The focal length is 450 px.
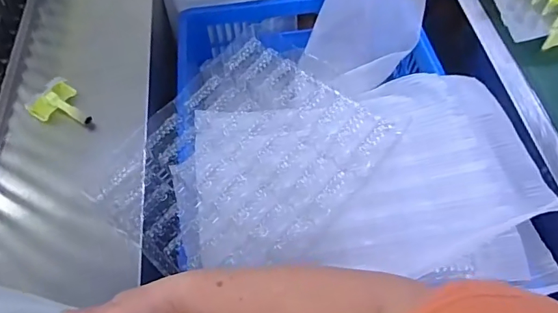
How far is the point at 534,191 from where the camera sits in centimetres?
55.4

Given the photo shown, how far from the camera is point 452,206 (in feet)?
1.891

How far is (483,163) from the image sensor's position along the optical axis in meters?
0.586

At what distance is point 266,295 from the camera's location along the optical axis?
40.1 cm

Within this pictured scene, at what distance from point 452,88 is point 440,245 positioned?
21.9 centimetres

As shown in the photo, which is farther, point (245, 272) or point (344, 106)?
point (344, 106)

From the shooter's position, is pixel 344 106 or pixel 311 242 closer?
pixel 311 242

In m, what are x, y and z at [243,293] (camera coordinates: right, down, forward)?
(-0.033, 0.124, 0.403)

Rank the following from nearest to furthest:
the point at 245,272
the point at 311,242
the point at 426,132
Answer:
the point at 245,272
the point at 311,242
the point at 426,132

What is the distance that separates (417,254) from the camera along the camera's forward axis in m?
0.559

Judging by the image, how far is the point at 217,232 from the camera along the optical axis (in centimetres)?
55.5

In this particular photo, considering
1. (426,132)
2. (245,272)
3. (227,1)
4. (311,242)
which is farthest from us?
(227,1)

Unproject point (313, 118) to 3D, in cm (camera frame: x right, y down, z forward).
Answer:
(4.4, -5.1, 61.2)

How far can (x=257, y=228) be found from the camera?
0.553 meters

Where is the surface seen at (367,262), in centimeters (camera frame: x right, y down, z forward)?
(10.7, 13.0, 55.9)

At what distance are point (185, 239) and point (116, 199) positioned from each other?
0.423 feet

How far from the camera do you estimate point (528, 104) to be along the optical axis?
2.625ft

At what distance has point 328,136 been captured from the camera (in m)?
0.602

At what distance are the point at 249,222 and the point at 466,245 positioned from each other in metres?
0.260

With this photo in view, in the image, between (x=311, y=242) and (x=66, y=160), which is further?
(x=66, y=160)

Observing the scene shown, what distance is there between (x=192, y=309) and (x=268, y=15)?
69.9 centimetres

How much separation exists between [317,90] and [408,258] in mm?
249

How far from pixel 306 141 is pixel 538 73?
504 mm
